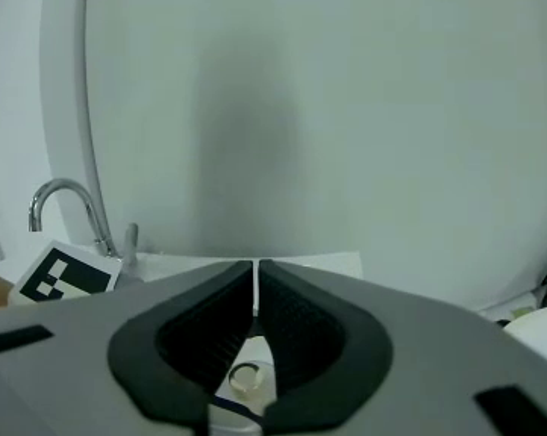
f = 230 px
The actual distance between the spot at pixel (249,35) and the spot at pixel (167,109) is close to 26.6 cm.
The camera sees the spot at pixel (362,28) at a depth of 34.9 cm.
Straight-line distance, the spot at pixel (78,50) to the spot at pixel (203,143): 52.8 cm.
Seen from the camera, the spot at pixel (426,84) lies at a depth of 38.2 cm.
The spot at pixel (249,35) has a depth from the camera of 38.0 cm.
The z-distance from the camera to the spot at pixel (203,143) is 49.6 cm.
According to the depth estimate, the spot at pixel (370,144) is 45.3 cm from the camera.
